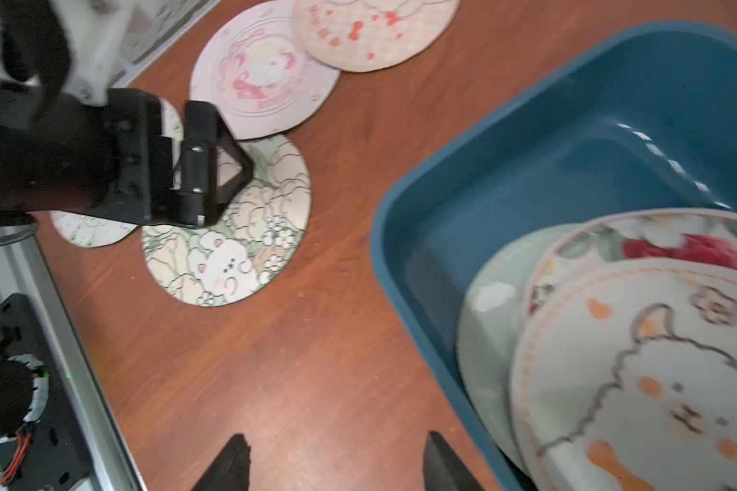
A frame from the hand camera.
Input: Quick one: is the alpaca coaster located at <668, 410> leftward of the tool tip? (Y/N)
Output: N.
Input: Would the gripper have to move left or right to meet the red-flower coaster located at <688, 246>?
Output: right
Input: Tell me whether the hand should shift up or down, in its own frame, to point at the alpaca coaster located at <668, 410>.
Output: down
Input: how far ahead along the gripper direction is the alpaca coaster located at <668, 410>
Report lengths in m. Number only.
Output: 0.064
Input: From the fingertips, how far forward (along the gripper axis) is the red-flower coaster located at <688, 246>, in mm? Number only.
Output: 121
